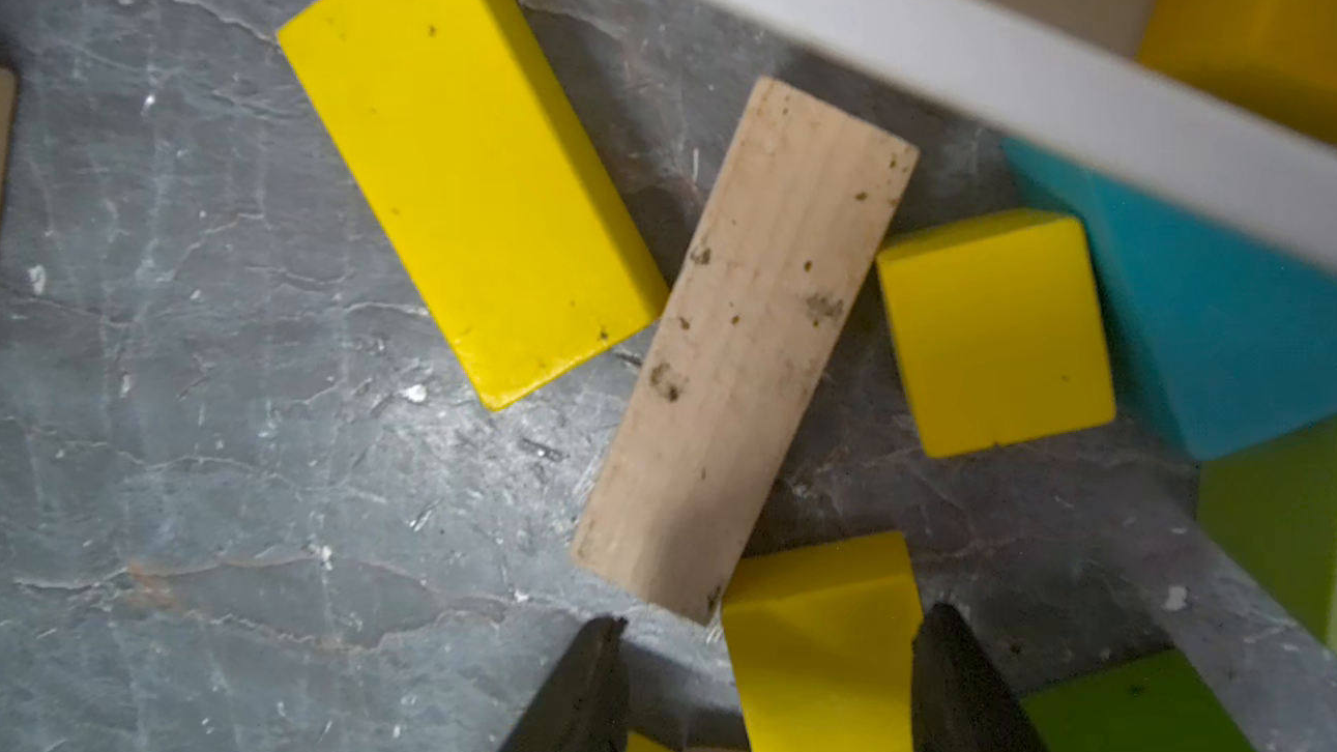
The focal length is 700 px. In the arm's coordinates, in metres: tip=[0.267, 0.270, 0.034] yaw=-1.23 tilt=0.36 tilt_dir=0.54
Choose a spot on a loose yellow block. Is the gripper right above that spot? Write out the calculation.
Loose yellow block: at (821, 688)
Spot straight below the gripper: (770, 621)
Gap right in the picture ≈ 0.008 m
Gap up in the picture ≈ -0.010 m
Picture right, in the arm's axes = (cos(yaw), sin(yaw)) = (cos(-1.23), sin(-1.23)) = (0.334, -0.942)
Picture up, in the arm's axes = (-sin(yaw), cos(yaw)) = (0.942, 0.334)
Move = gap right × picture right + gap up × picture up = 0.008 × (0.334, -0.942) + (-0.010) × (0.942, 0.334) = (-0.007, -0.011) m
Target = tip + move = (0.267, 0.270) + (-0.007, -0.011) = (0.260, 0.259) m
Distance to move = √((-0.007)² + (-0.011)²) = 0.013 m
Lined up (within 0.02 m)? 0.013 < 0.02, so yes
